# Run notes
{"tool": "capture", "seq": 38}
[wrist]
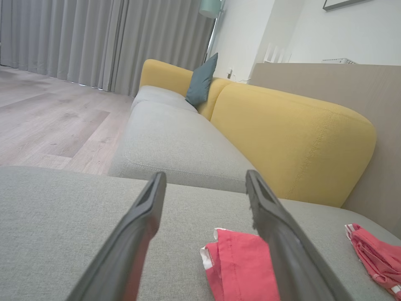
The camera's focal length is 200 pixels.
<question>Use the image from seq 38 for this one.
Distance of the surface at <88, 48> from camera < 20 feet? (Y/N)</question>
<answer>Y</answer>
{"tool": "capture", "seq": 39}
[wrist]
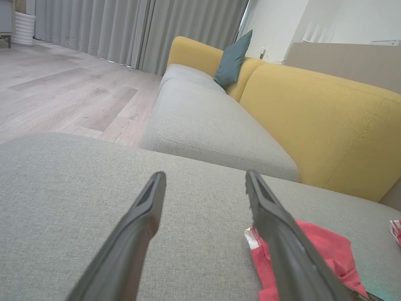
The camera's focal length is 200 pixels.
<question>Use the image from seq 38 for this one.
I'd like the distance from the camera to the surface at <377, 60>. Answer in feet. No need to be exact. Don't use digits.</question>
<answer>Four feet</answer>
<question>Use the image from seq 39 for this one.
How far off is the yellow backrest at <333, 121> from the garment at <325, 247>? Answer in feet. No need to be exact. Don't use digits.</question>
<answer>Two feet</answer>
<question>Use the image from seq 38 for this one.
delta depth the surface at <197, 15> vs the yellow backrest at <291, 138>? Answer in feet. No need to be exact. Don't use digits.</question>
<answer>Nine feet</answer>
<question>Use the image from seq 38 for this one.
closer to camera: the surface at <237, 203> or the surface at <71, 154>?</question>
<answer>The surface at <237, 203></answer>
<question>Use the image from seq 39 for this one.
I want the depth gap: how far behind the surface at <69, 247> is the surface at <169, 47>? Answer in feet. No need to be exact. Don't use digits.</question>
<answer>Eleven feet</answer>
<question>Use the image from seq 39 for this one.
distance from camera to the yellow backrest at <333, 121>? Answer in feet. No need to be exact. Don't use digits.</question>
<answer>Two feet</answer>
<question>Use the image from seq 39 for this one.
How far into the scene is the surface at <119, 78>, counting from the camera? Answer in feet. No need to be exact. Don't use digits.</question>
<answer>Eight feet</answer>
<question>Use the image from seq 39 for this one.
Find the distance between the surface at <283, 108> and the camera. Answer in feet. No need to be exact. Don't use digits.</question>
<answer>Three feet</answer>
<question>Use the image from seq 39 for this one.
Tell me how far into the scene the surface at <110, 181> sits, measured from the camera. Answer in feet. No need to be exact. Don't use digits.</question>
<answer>One foot</answer>
